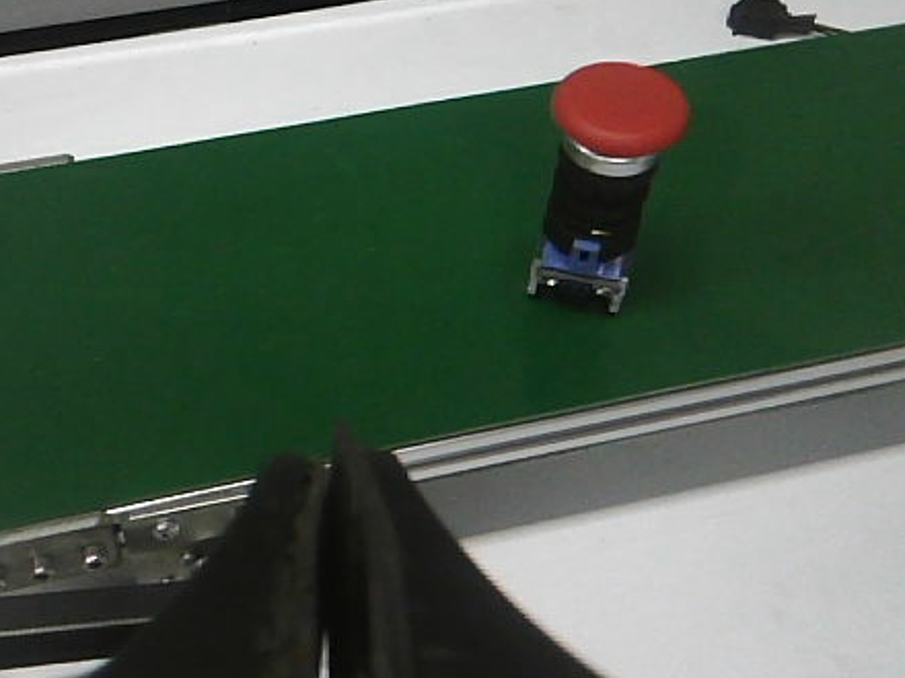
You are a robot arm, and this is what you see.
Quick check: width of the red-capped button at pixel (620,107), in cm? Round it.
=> roughly 4 centimeters
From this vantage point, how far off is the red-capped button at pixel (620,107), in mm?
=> I'd estimate 271 millimeters.
